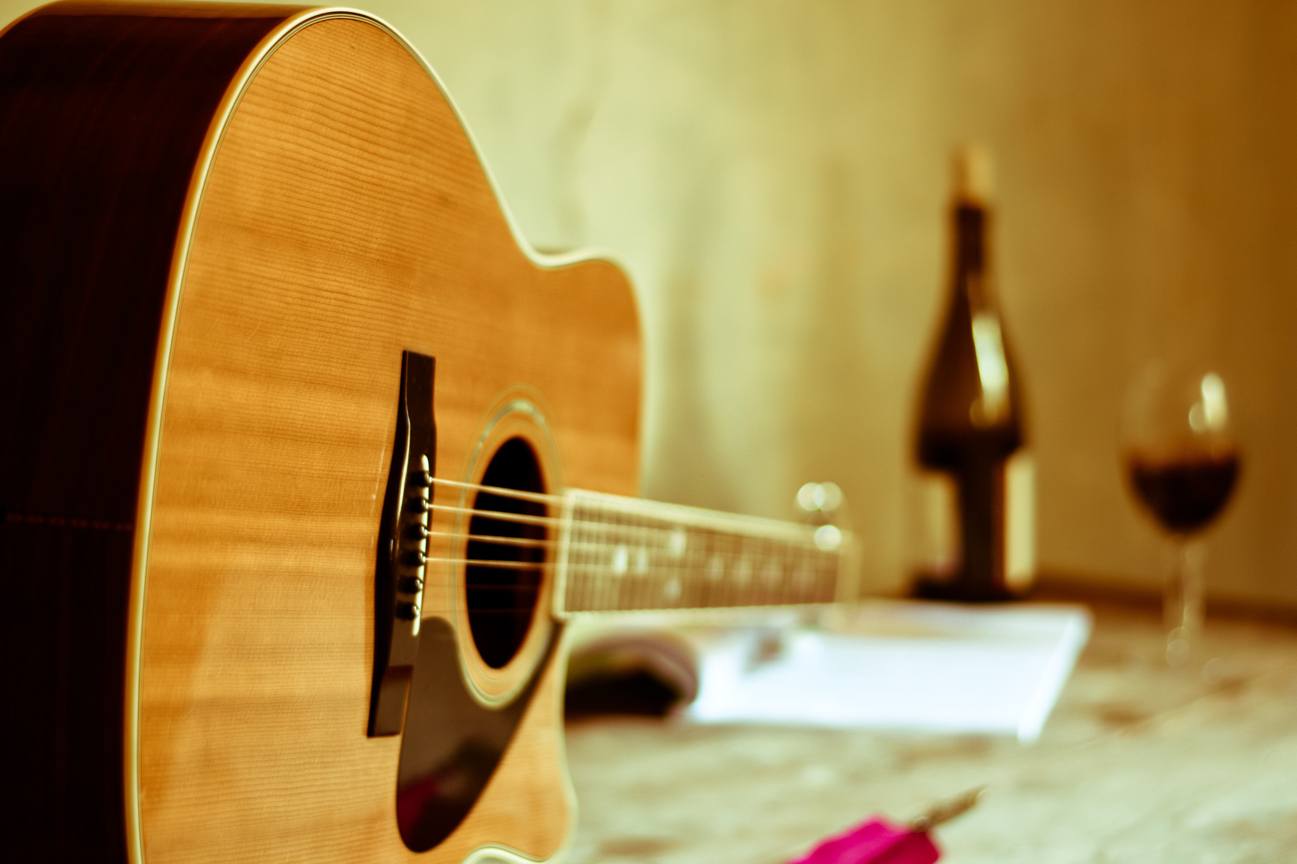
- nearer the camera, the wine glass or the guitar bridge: guitar bridge
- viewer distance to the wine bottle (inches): 54
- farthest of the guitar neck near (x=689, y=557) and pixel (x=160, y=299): guitar neck near (x=689, y=557)
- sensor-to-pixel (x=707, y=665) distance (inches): 41
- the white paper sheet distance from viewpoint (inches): 44
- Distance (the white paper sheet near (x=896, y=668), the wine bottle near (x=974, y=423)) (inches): 13
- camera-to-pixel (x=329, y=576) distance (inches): 27
